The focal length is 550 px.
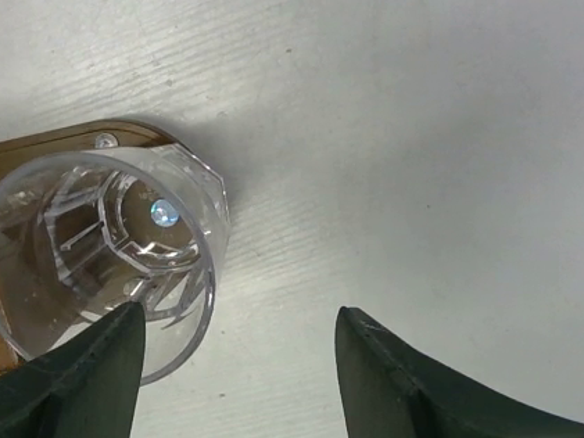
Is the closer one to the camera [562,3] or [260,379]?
[562,3]

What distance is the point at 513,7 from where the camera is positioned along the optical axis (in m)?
0.26

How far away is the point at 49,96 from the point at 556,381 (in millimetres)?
312

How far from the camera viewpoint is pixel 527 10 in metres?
0.26

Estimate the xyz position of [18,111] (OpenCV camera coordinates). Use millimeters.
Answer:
(-142, -56, 274)

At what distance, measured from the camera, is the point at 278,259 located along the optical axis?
0.29 meters

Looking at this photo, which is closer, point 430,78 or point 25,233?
point 25,233

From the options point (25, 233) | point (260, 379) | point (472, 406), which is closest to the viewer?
point (472, 406)

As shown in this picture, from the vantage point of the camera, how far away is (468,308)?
0.974 ft

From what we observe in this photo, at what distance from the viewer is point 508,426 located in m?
0.07

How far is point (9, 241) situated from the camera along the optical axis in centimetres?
19.1

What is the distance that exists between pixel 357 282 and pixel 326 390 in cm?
6.9

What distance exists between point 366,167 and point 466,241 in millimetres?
65

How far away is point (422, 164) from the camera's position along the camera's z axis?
0.911ft

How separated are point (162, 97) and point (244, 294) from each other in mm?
112

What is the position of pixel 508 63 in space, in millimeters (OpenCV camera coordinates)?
(100, -72, 265)

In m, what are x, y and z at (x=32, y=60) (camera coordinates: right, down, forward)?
(-0.130, -0.080, 0.268)

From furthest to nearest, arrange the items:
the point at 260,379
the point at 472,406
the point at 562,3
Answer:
the point at 260,379 > the point at 562,3 > the point at 472,406

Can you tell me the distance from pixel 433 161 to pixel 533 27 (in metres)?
0.07

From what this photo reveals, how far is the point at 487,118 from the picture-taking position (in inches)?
10.69

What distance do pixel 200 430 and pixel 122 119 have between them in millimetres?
187

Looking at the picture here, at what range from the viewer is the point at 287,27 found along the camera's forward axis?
0.861ft

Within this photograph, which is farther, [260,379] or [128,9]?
[260,379]
